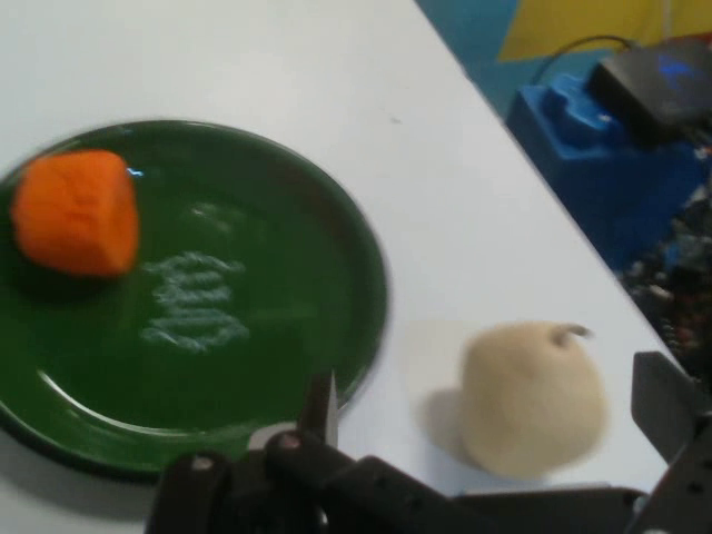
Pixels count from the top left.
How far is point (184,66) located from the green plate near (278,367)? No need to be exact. 26 centimetres.
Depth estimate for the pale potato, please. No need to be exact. 30 centimetres.
